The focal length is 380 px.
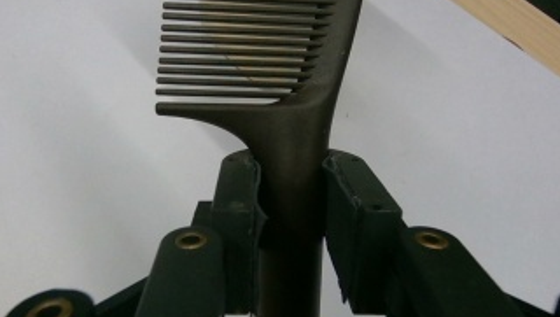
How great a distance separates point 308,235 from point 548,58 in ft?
1.164

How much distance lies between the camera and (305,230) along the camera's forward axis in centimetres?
9.4

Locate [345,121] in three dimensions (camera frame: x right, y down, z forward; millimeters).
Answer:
(43, -24, 254)

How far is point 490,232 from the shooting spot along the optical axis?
236 mm

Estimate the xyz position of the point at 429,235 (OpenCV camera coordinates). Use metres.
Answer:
(0.027, 0.014, 0.072)

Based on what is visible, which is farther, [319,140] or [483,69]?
[483,69]

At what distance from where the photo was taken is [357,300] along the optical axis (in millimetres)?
78

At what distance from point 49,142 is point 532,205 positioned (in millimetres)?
300

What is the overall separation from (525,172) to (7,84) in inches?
13.32

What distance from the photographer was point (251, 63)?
0.094m

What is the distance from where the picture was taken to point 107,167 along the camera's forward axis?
0.705 feet

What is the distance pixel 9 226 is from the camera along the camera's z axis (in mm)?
192

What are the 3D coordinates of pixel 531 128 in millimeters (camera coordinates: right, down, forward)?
(176, -21, 276)

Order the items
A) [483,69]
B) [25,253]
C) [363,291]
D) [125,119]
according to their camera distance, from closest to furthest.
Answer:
[363,291] → [25,253] → [125,119] → [483,69]

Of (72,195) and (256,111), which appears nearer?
(256,111)

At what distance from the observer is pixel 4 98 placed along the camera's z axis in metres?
0.223

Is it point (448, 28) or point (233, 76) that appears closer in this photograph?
point (233, 76)

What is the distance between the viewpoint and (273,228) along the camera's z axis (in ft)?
0.310

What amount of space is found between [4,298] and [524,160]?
318 mm

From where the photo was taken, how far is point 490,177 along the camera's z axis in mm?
253

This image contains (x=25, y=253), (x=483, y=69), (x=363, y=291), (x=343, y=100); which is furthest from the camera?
(x=483, y=69)

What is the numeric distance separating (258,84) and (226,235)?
4.0cm

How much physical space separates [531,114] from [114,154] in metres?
0.285
